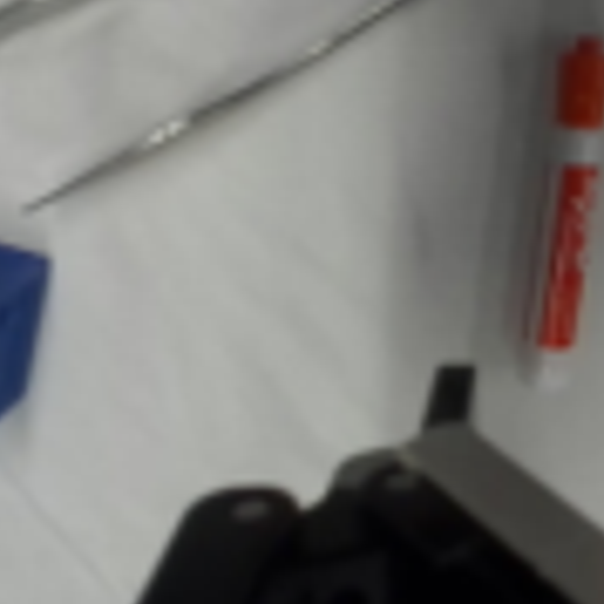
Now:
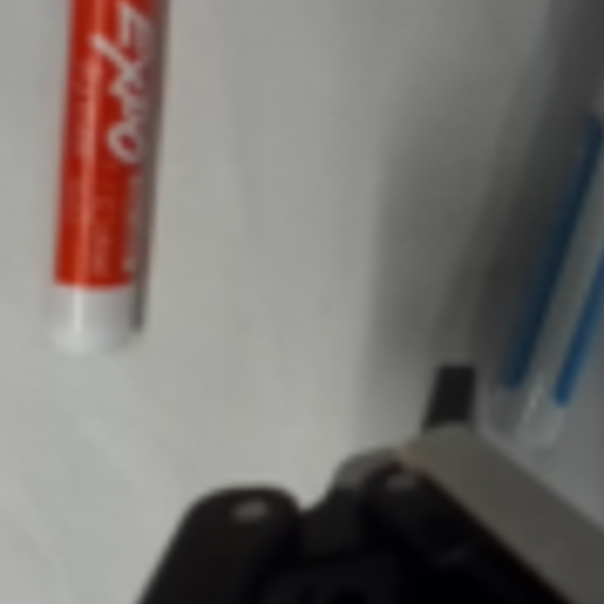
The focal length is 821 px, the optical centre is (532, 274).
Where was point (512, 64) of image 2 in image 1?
out of view
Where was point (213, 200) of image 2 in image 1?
out of view
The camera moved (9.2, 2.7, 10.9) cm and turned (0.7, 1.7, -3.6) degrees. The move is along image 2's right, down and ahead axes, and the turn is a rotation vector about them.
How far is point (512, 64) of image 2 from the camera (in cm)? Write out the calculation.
Match in image 1: out of view, so can't triangulate
Depth ≈ 18.6 cm
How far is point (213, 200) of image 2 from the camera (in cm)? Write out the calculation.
Match in image 1: out of view, so can't triangulate
Depth ≈ 18.7 cm
